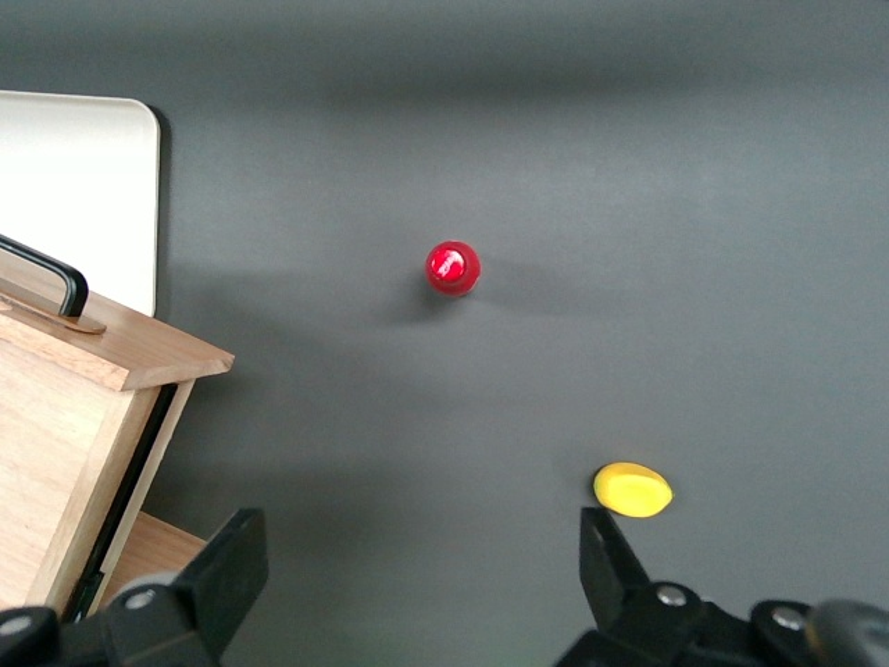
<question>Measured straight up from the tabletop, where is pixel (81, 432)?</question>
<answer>9.8 inches</answer>
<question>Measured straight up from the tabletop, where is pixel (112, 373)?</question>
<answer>11.8 inches</answer>
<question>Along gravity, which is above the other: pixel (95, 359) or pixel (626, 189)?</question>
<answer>Pixel (95, 359)</answer>
